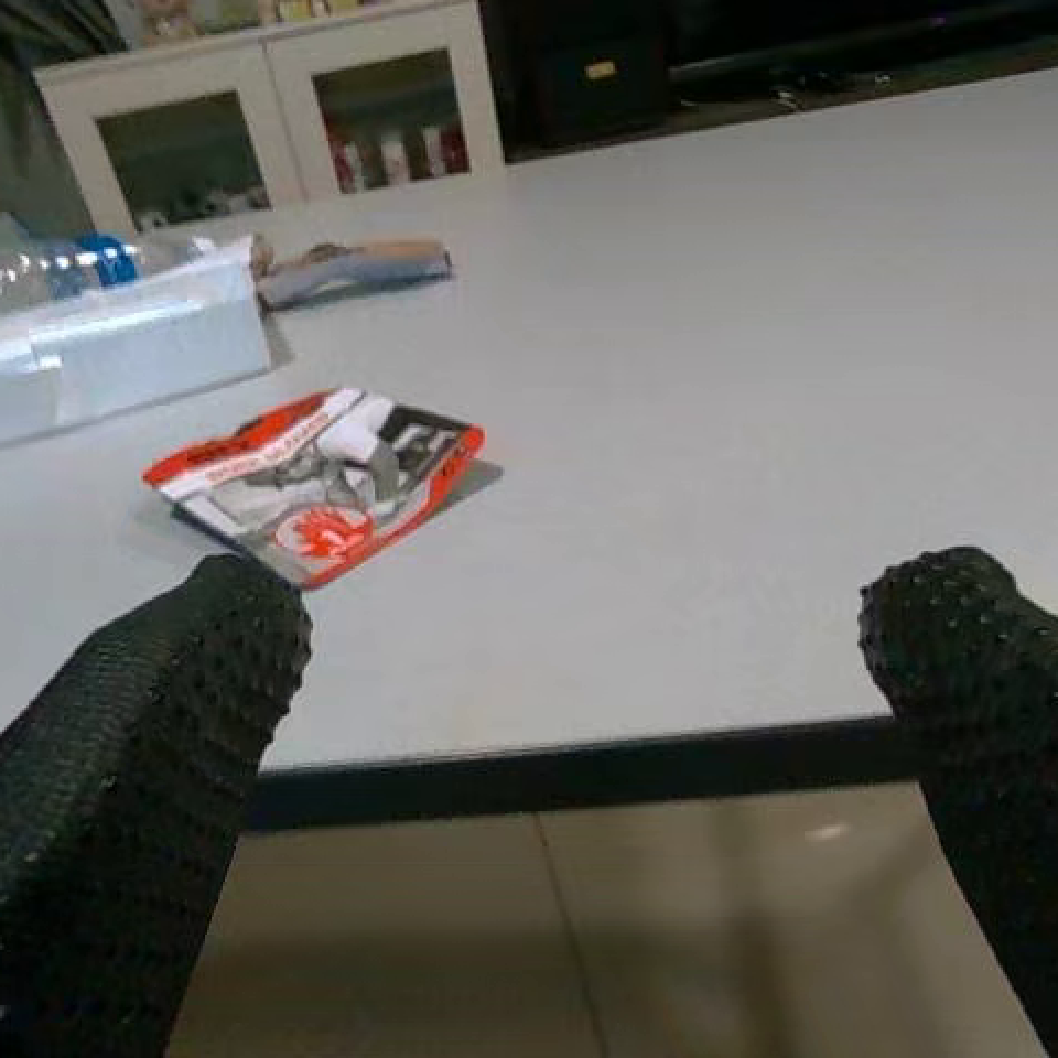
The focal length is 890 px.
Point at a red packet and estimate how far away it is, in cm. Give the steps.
Location: (314, 481)
Opposite edges: (212, 535), (466, 422)
Apparent span = sqrt((466 - 212)^2 + (535 - 422)^2) = 278 px
Real span ≈ 7.8 cm
Depth = focal length * real span / apparent span = 890 * 7.8 / 278 = 25.0 cm
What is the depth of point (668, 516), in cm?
23.1
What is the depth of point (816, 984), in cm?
83.6
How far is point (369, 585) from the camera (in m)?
0.224
